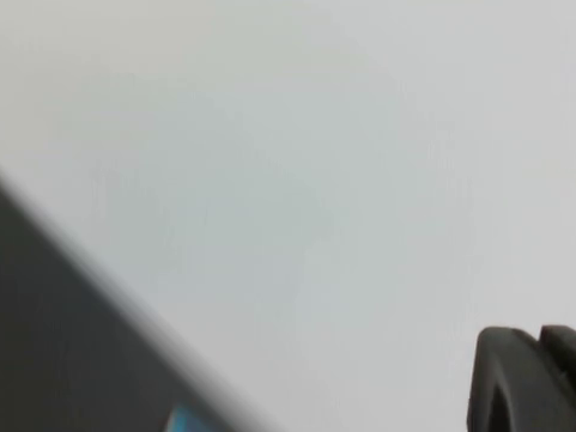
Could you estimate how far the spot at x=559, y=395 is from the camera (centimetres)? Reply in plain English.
The spot at x=559, y=395 lies at roughly 9.2 centimetres from the camera.
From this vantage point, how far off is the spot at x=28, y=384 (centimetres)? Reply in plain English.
Seen from the camera, the spot at x=28, y=384 lies at a depth of 45.4 centimetres.
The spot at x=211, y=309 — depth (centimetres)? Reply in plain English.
The distance from the camera to the spot at x=211, y=309 is 61.6 centimetres.
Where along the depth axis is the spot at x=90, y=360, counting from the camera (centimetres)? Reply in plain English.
The range from the camera to the spot at x=90, y=360 is 53.1 centimetres.
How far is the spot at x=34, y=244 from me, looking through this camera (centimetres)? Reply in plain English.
In this image, the depth of the spot at x=34, y=244 is roughly 55.6 centimetres.
